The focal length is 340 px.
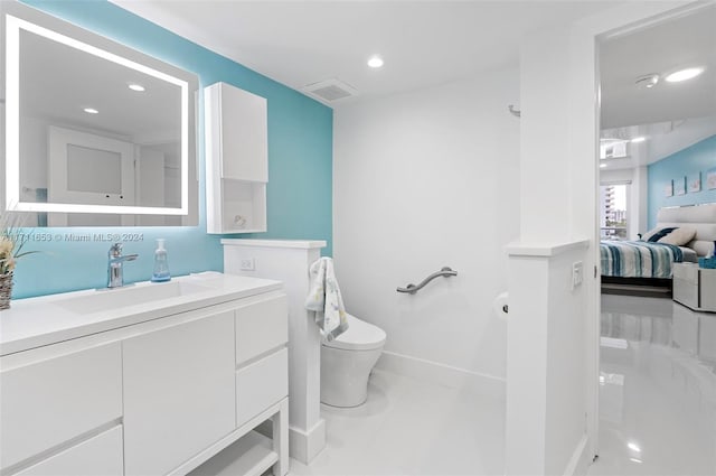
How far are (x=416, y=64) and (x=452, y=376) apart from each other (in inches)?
88.2

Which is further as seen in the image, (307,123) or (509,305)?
(307,123)

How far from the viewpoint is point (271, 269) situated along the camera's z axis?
6.30ft

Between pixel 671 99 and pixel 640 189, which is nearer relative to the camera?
pixel 671 99

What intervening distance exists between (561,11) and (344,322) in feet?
6.28

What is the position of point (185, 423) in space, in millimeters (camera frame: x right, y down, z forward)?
(-616, 661, 1223)

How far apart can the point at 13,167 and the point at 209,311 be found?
983mm

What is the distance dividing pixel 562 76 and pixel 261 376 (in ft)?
7.01

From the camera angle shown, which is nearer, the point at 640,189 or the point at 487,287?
the point at 487,287

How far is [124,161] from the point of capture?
1.73 m

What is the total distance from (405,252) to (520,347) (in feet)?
5.14

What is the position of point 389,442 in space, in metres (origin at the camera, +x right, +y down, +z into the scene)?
(0.18, 1.14, 1.91)

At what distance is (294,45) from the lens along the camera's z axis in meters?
2.04

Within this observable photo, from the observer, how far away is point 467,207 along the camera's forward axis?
254 cm

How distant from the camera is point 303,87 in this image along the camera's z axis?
2633 mm

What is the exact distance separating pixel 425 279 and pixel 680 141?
19.5 feet

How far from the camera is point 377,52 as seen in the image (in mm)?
2129

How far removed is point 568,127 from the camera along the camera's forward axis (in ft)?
5.95

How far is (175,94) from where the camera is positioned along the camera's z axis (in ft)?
6.26

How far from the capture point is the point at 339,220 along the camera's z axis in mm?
3143

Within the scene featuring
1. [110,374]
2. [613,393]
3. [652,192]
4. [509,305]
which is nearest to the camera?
[110,374]

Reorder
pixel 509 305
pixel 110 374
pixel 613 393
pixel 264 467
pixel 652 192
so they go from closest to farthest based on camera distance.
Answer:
pixel 110 374 → pixel 509 305 → pixel 264 467 → pixel 613 393 → pixel 652 192

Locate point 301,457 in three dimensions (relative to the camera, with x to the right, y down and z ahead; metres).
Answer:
(-0.29, 1.14, 1.78)
